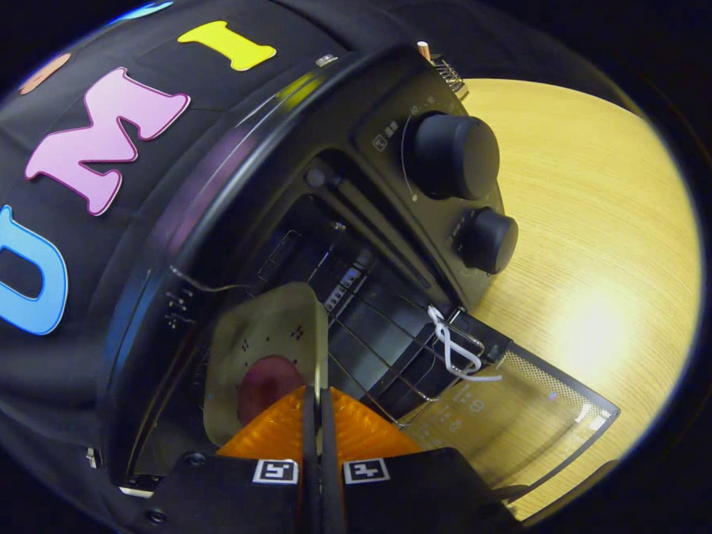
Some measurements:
Measure how far the black toaster oven at <276, 168> and pixel <467, 244> are from each other.
Options: 2.2 inches | 4.2 inches | 15.5 inches | 8.1 inches
4.2 inches

How far does the black toaster oven at <276, 168> lie from the point of view of this shot?
Options: 1.4 inches | 2.4 inches
2.4 inches

What distance is pixel <524, 181> from the camera at?
Options: 8.8 inches | 4.6 inches
8.8 inches

